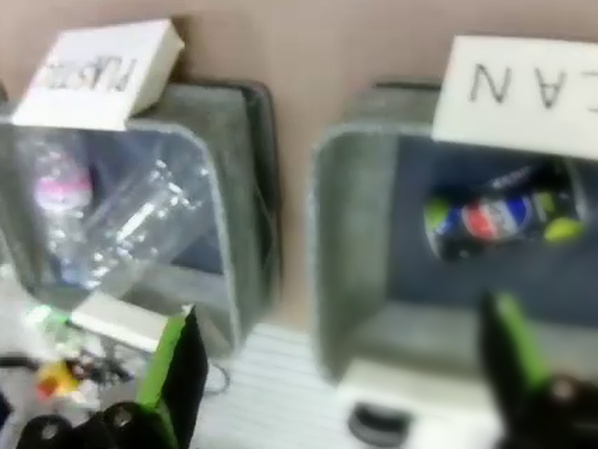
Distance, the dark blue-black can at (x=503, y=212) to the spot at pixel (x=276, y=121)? ~7.6 inches
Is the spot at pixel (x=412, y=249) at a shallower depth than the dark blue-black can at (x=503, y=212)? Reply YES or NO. NO
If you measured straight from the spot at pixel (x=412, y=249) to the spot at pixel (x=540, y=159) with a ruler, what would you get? ~5.0 inches
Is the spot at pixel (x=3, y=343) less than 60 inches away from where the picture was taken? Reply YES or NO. YES
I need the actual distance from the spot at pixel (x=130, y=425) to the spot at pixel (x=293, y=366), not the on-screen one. ~26.6 inches
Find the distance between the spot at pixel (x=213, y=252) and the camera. ~19.5 inches
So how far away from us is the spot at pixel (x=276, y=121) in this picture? ~16.3 inches
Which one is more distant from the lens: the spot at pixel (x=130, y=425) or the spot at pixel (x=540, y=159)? the spot at pixel (x=540, y=159)
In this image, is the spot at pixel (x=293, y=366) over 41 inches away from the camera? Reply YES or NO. NO
